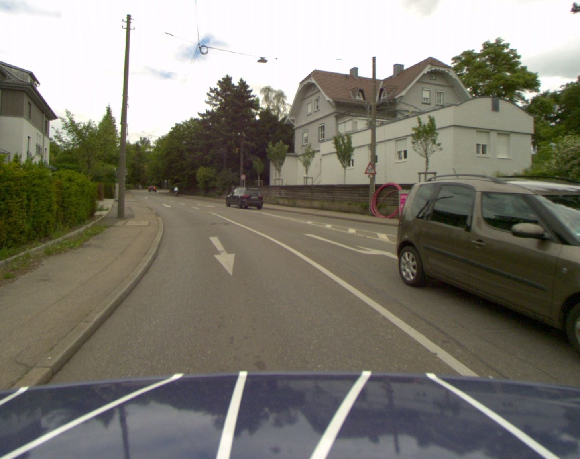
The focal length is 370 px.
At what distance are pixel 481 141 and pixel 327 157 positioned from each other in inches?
572

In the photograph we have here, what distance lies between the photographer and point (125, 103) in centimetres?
1499

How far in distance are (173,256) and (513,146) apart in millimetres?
24403

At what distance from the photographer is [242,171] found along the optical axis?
46.2 m

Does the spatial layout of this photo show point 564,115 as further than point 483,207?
Yes

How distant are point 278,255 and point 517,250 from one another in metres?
5.73

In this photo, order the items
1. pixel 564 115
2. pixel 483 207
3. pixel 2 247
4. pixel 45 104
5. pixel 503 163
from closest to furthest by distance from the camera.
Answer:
1. pixel 483 207
2. pixel 2 247
3. pixel 503 163
4. pixel 45 104
5. pixel 564 115

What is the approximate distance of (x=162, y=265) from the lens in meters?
7.79

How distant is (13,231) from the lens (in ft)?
22.7

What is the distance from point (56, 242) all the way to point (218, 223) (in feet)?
26.0

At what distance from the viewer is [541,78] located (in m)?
57.1

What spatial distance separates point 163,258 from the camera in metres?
8.58

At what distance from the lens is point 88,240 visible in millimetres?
10048

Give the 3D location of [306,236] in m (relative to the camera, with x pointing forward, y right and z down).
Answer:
(12.25, 0.43, 0.21)

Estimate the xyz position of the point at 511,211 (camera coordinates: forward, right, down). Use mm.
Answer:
(4266, 2327, -221)

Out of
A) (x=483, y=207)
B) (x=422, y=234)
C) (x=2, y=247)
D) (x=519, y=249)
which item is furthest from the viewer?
(x=2, y=247)

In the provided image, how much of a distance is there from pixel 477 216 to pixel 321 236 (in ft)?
26.4

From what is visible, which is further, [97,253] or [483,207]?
[97,253]

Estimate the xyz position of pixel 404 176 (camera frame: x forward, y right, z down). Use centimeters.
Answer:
(2685, 785, -386)

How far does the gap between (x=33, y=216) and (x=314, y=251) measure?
684 centimetres

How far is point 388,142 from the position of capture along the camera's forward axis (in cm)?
2816

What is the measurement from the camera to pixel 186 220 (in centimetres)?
1731

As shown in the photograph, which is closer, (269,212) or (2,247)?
(2,247)
